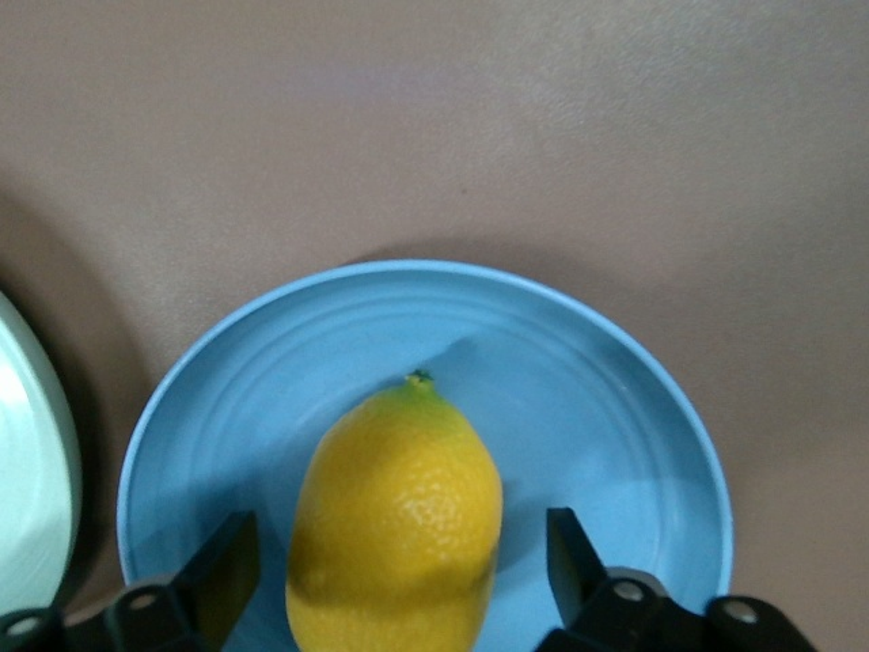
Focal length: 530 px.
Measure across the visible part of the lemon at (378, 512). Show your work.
Actual size ≈ 5.5 cm
Edges: (296, 512), (501, 512)
Size in pixels = 501 - 296 = 205 px
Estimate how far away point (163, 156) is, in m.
0.163
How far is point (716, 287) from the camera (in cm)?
16.5
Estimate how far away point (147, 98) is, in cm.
15.9
